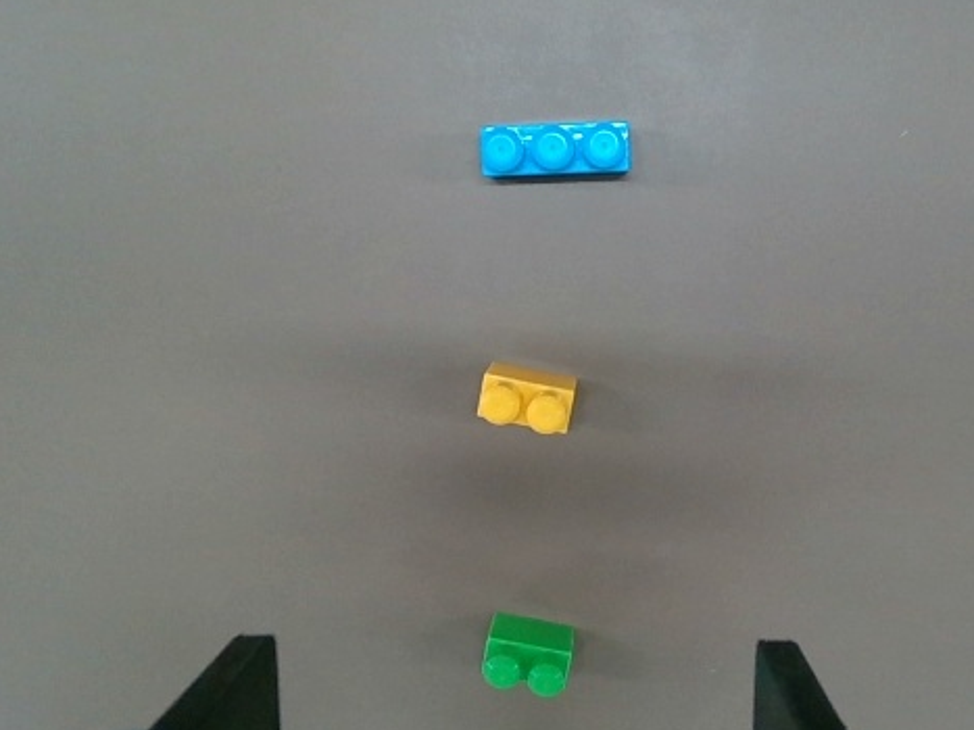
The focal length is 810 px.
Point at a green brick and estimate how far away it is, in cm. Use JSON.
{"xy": [530, 649], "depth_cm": 58.2}
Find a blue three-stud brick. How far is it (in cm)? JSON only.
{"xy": [539, 149], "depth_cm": 49.9}
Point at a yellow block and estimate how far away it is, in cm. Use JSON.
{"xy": [520, 395], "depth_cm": 54.3}
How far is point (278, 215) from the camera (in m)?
0.56
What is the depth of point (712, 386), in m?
0.58
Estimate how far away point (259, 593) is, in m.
0.62
